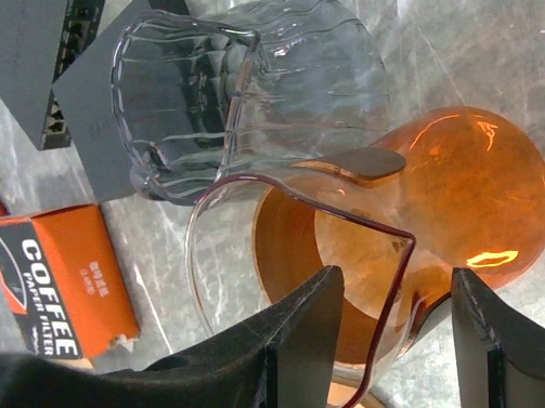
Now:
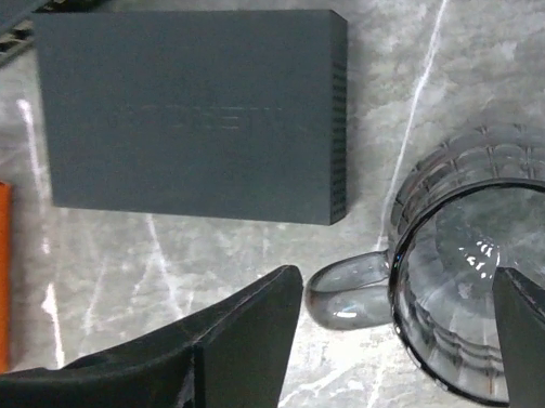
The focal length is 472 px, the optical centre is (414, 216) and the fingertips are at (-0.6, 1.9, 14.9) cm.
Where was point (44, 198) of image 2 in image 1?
[113, 206]
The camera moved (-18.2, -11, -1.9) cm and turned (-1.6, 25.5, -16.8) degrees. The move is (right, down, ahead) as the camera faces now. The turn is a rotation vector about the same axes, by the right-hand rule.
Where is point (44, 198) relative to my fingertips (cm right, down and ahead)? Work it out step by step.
In image 1: (113, 206)
Lens distortion: small
Without the rotation = (113, 206) rotated by (1.6, -25.5, 16.8) degrees = (-307, 3)
Disparity in x = -307 - 44 = -351 px
Pixels from centre = -307 - 414 = -721 px
Depth = (focal length × move right - pixels from centre × move ahead) / disparity = (472 × (-18.2) - (-721) × (-1.9)) / (-351) = (-8590.4 - 1369.9) / (-351) = -9960.3 / (-351) = 28.4 cm
Right of the camera ≈ -22.6 cm
Down from the camera ≈ -1.1 cm
From the fingertips = (right, down, depth) - fingertips = (-22.6, -1.1, 28.4) - (-0.6, 1.9, 14.9) = (-22.0, -3.0, 13.5) cm
Would closing now pinch that exact spot? no
